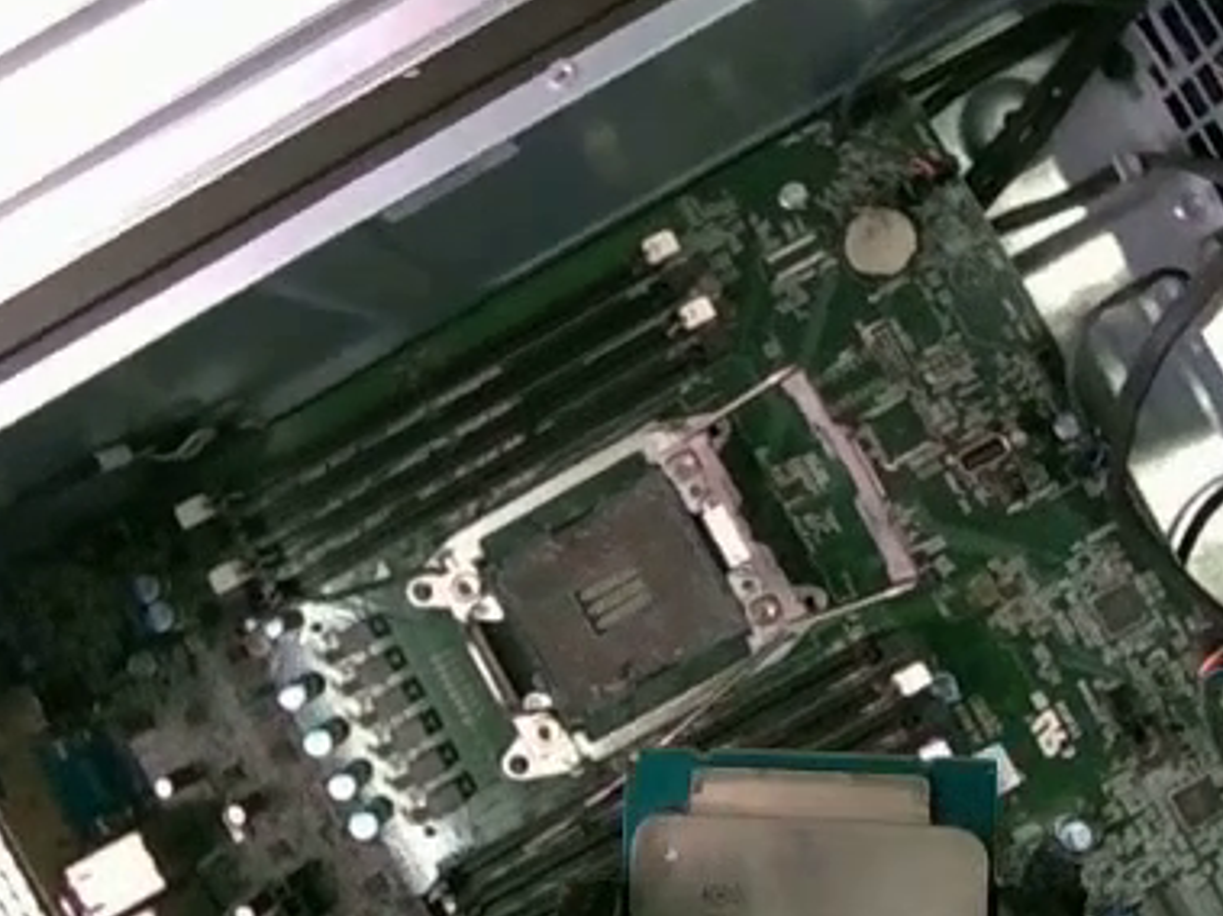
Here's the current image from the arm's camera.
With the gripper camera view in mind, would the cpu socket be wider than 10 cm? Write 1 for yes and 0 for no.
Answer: 0
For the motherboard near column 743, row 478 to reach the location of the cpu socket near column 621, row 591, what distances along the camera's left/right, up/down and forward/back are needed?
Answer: 3.5 cm left, 3.2 cm down, 0.3 cm back
